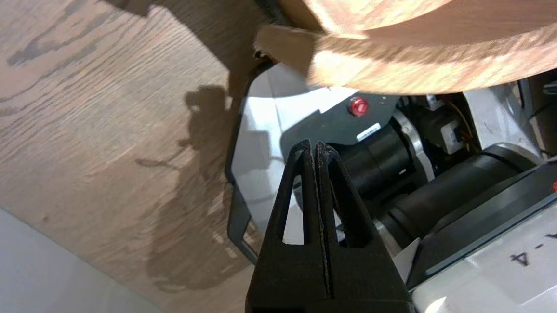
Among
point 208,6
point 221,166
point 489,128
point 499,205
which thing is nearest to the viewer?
point 499,205

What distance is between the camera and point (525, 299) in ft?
0.600

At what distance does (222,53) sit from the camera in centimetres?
67.7

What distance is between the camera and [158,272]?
86.4 cm

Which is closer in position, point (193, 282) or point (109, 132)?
point (109, 132)

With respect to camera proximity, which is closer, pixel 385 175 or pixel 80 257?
pixel 385 175

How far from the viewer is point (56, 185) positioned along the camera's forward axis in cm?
73.1

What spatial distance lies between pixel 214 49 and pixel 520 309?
652 millimetres

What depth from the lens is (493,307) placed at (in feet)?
0.622

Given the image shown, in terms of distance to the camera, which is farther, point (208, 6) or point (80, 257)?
point (80, 257)

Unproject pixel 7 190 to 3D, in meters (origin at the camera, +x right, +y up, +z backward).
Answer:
(-0.619, -0.078, -0.717)

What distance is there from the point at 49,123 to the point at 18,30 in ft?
0.601

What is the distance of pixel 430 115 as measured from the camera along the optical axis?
600 mm

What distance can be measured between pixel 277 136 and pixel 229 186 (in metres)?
0.358

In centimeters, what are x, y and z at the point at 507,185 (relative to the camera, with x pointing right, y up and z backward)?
(20.4, -2.5, -26.8)

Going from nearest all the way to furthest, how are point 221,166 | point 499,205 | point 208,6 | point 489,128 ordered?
point 499,205 < point 489,128 < point 208,6 < point 221,166

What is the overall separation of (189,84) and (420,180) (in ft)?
1.702

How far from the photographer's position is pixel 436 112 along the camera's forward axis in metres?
0.593

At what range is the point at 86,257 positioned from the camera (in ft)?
2.668

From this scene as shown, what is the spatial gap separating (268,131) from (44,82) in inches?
19.90

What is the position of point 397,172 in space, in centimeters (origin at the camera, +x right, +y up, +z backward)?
(22.5, -3.0, -58.5)

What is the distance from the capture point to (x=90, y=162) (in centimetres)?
72.3

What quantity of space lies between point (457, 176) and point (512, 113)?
29.1 cm
